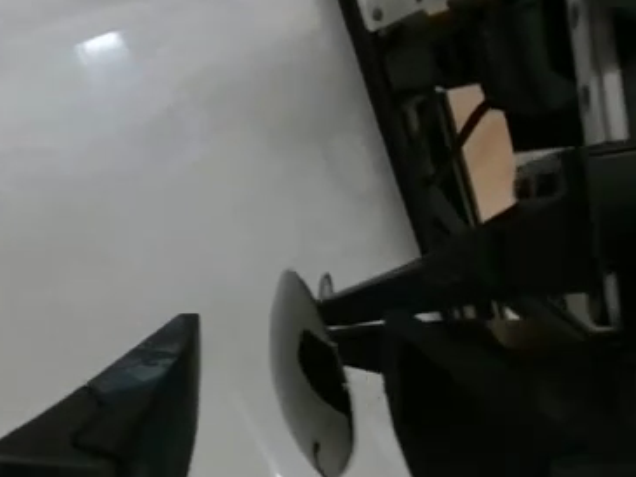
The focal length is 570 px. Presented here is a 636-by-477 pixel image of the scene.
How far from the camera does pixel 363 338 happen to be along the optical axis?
15.2 centimetres

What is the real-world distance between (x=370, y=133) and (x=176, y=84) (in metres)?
0.17

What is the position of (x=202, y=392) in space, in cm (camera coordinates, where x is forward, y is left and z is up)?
(35.5, 7.4, -9.9)

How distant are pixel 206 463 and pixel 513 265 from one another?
28.5cm

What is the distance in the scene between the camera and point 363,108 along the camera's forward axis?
0.45 m

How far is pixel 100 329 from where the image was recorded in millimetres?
306

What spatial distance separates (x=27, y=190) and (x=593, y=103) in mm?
252

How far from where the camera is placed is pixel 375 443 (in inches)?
18.52

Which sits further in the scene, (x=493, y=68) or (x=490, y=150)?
(x=490, y=150)

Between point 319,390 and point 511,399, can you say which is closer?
point 511,399

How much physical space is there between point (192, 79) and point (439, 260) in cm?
24.9

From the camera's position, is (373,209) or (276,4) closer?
(276,4)

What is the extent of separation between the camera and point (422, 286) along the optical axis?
147 mm

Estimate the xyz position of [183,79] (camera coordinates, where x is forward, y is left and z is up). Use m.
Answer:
(0.340, 0.083, 0.098)

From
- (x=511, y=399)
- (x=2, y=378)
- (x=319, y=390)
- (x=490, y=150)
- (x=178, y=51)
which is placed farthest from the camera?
(x=490, y=150)

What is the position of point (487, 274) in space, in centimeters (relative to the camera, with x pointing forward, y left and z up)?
(14.2, -3.9, -0.9)

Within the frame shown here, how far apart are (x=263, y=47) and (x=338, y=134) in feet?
0.29

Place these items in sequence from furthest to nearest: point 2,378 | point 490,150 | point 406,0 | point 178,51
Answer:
point 490,150 → point 406,0 → point 178,51 → point 2,378

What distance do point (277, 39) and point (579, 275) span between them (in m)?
0.31

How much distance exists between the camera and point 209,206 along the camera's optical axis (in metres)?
0.36

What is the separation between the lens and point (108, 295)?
12.18 inches

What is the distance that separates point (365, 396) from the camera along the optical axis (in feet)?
1.51

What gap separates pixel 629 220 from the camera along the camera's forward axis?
133 mm
